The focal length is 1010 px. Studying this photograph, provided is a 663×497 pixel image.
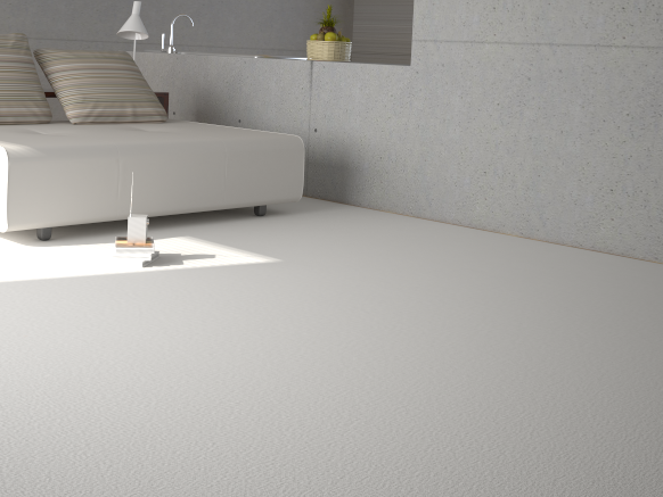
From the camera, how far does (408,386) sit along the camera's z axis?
3376 mm

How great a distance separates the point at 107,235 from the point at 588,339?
280 centimetres

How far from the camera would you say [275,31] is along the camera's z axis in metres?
11.5

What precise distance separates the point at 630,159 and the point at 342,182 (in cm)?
224

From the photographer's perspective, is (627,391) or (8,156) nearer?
(627,391)

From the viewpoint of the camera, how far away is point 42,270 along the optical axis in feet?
15.6

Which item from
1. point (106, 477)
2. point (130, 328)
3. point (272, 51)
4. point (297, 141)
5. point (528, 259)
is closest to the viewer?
point (106, 477)

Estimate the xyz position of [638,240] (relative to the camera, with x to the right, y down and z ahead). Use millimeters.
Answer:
(1720, -49, 5707)

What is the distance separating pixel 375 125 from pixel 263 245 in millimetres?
1739

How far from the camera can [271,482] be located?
2.60 meters

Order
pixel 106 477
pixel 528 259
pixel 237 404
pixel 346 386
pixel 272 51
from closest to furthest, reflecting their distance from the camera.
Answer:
pixel 106 477, pixel 237 404, pixel 346 386, pixel 528 259, pixel 272 51

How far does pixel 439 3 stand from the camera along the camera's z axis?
646 centimetres

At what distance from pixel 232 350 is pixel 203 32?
7689 mm

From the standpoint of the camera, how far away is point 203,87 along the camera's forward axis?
822 cm

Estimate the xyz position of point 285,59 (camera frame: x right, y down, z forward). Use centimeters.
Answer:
(-35, -143, 752)

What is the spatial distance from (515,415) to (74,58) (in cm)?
479

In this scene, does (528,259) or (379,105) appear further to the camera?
(379,105)

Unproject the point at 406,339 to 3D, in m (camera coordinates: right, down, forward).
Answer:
(0.28, 0.34, 3.91)

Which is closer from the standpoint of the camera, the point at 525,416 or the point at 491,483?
the point at 491,483

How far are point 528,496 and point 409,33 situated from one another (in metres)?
9.79

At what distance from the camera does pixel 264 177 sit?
6372 mm

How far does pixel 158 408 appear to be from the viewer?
10.0ft

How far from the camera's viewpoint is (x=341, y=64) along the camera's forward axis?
7125 millimetres
